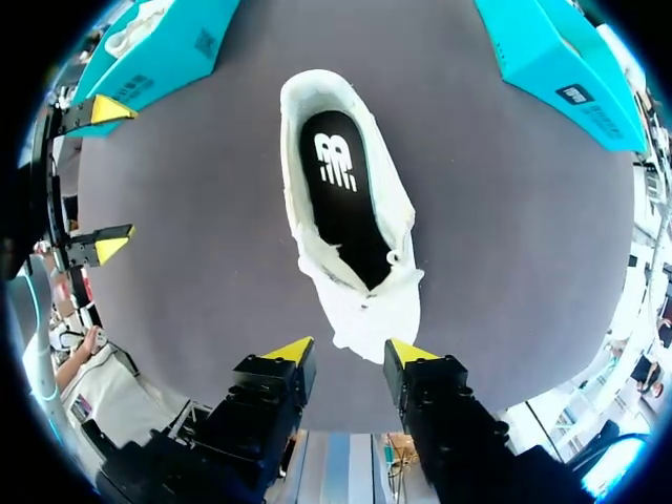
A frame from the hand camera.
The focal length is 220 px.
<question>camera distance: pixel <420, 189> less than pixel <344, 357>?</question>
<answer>Yes</answer>
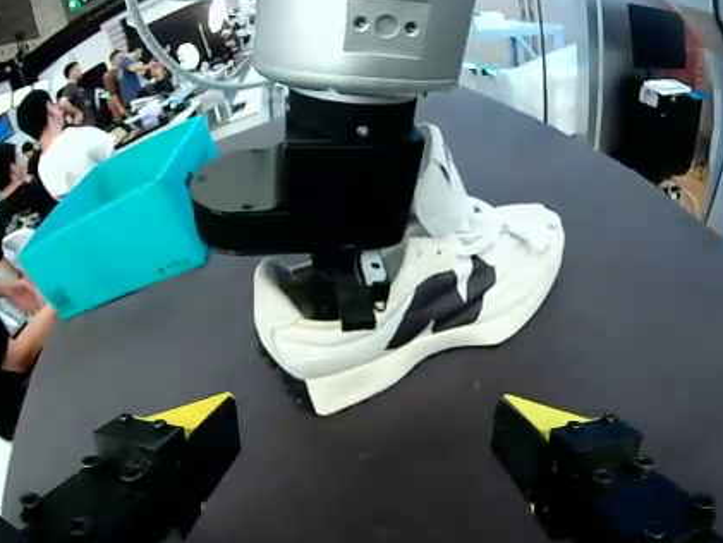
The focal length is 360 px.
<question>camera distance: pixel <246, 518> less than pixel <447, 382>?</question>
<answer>Yes</answer>
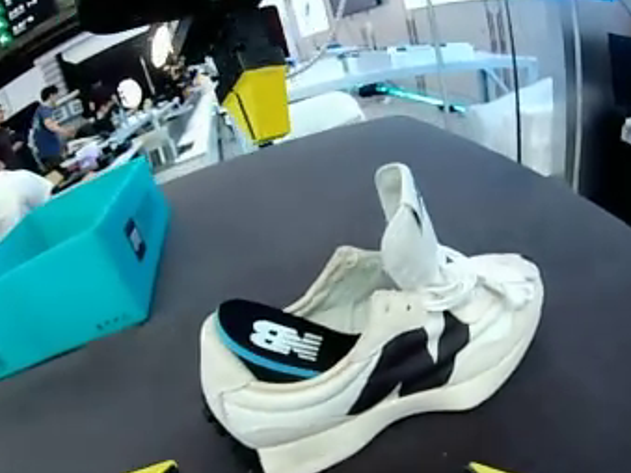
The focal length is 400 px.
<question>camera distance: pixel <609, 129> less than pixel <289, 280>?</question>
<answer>No</answer>
